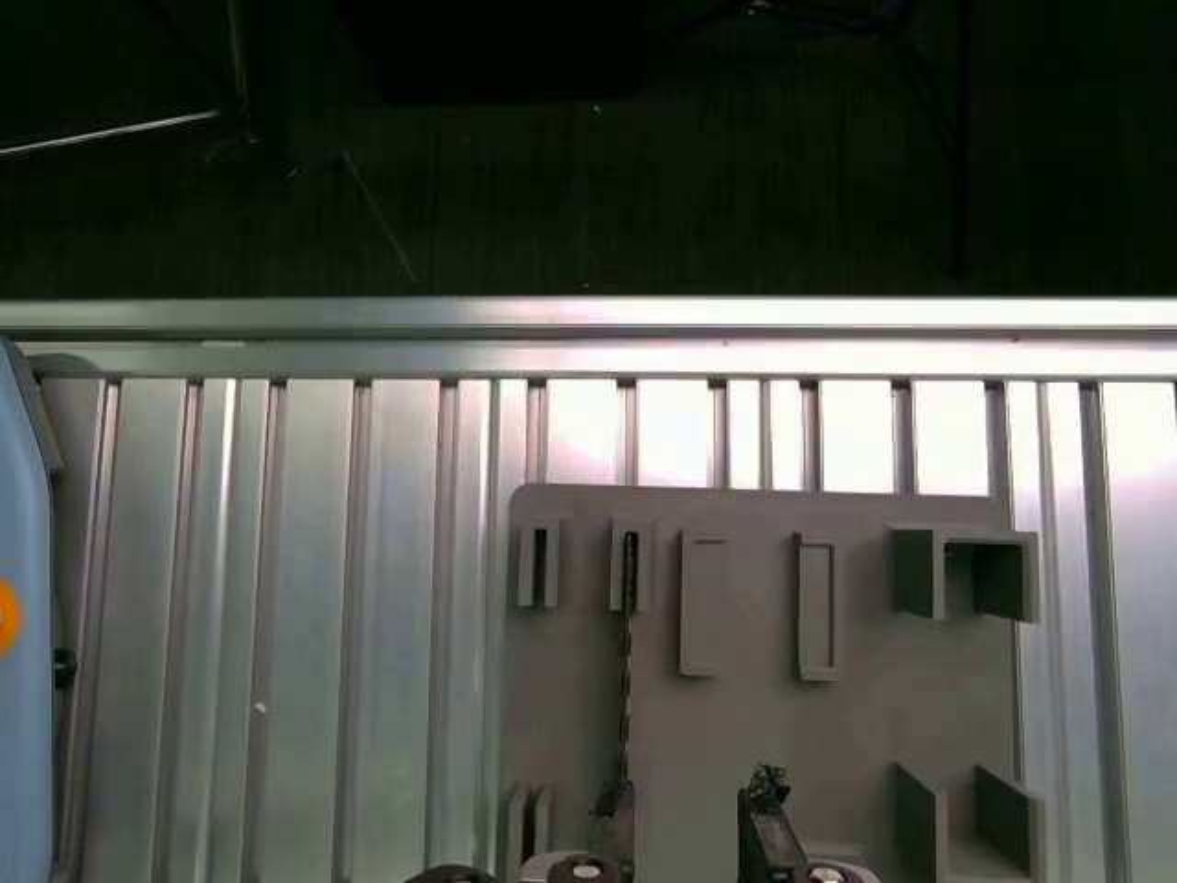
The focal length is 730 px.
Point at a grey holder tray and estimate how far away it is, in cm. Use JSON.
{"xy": [822, 635], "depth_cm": 29.0}
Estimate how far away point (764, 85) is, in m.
1.126
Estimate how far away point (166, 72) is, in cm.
114.2
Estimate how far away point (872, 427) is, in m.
0.313
